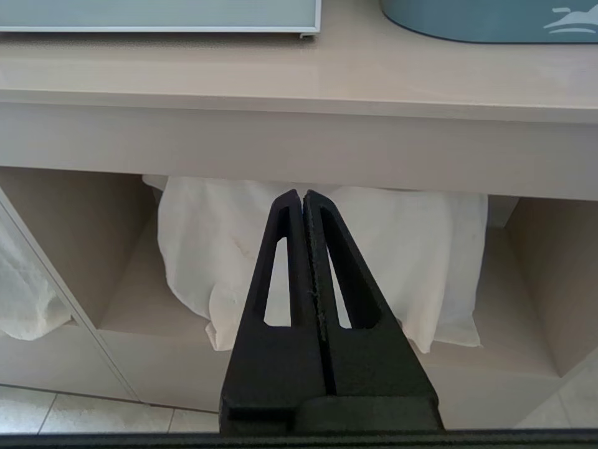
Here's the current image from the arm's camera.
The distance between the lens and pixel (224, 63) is 399 mm.
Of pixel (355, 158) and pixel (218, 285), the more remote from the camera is pixel (218, 285).
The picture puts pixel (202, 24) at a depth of 411 mm.
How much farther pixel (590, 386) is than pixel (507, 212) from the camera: 202 mm.
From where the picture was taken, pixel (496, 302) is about 822 mm away.
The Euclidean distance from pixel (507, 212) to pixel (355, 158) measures 656 mm.
